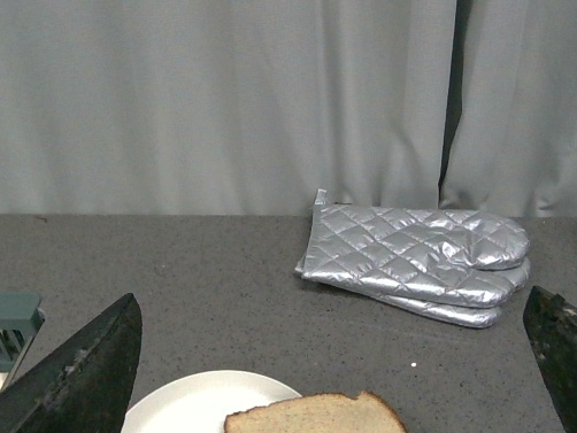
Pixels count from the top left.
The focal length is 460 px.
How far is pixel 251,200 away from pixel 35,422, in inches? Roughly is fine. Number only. 22
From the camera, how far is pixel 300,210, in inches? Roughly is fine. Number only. 25
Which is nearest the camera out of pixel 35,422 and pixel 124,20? pixel 35,422
